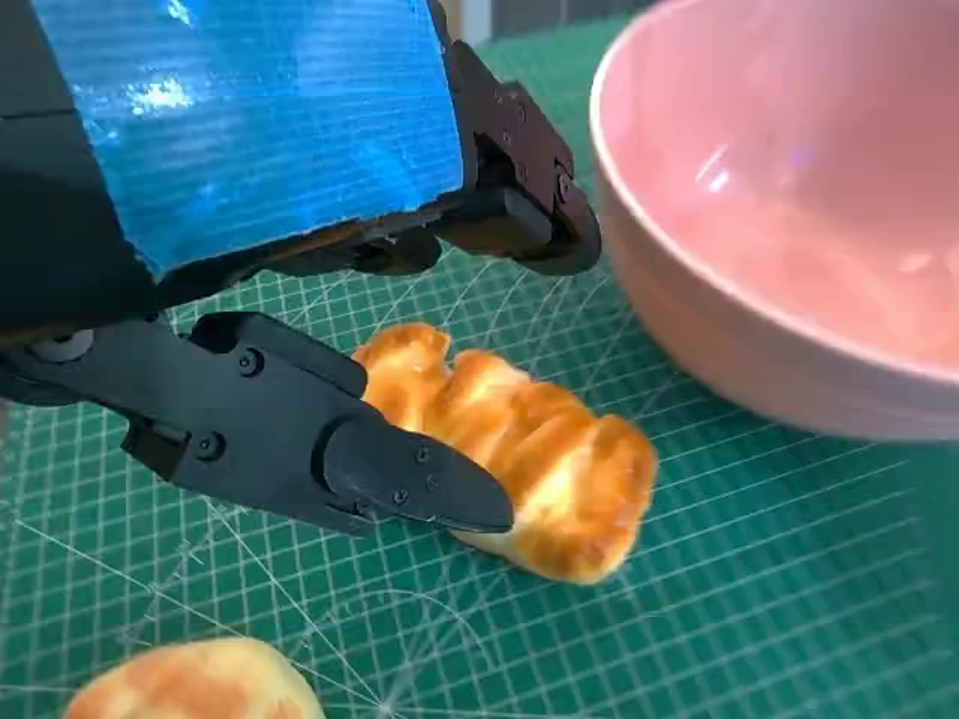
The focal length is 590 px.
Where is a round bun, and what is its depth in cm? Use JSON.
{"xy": [188, 683], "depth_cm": 14.8}
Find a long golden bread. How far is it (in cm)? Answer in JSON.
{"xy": [556, 451], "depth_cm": 18.1}
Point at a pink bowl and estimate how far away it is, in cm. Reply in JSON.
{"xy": [779, 225], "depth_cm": 27.4}
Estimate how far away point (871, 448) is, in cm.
22.7
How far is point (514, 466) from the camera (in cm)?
17.9
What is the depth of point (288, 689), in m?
0.155
